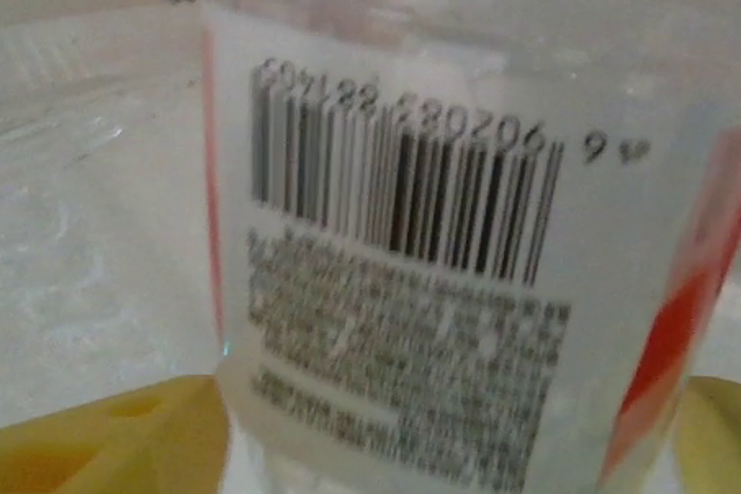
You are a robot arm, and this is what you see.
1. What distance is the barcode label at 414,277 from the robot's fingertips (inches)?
1.8 inches
